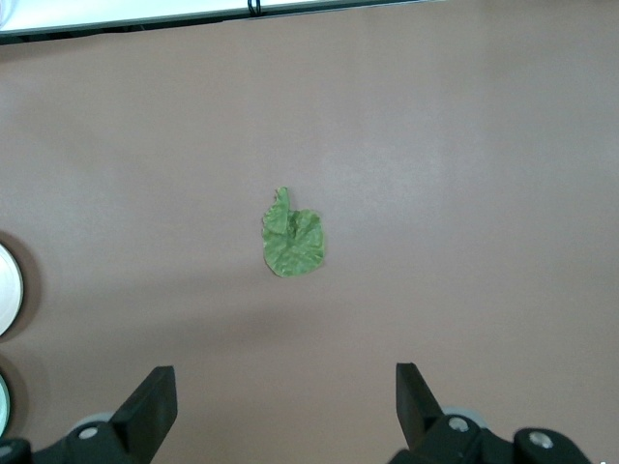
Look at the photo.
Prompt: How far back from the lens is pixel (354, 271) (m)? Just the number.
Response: 0.621

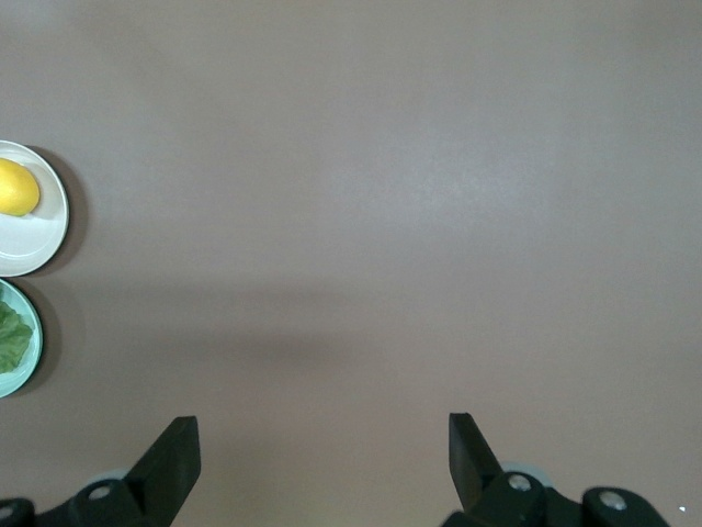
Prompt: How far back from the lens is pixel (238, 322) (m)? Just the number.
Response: 0.638

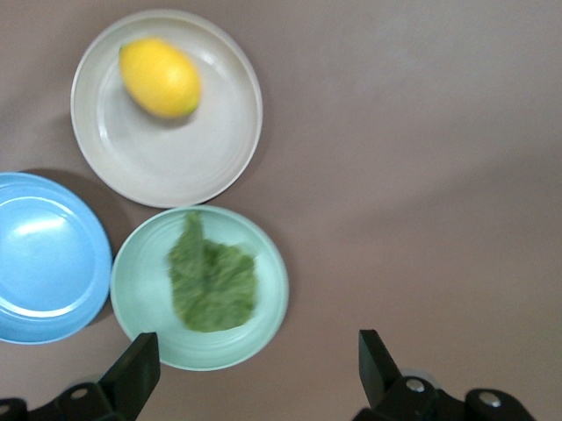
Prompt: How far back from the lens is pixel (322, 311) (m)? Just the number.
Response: 0.418

